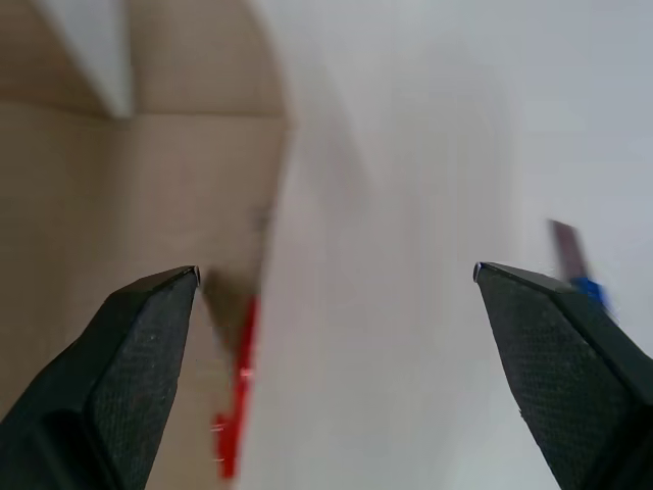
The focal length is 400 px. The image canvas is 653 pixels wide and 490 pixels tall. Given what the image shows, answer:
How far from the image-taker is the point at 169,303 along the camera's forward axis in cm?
8.3

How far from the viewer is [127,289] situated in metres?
0.078

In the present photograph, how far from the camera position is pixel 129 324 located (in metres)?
0.067

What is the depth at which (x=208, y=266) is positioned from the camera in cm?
10.9

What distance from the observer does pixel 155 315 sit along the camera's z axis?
7.6cm

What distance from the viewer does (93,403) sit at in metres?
0.056

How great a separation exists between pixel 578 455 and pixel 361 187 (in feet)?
0.391

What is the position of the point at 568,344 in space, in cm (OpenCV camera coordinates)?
(4.2, 1.7, 6.7)

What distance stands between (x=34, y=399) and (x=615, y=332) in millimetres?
90

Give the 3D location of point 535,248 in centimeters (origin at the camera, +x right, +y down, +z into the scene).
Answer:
(8.7, 0.1, 16.0)

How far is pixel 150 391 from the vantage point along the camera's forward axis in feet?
0.237

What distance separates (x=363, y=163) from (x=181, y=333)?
0.349 feet

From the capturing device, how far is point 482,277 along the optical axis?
103 millimetres

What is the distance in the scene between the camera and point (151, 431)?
0.074 metres

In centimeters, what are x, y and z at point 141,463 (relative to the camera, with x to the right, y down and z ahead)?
(-3.1, 3.8, 6.9)

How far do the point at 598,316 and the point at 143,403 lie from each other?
0.080 metres

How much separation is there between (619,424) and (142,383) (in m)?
0.075
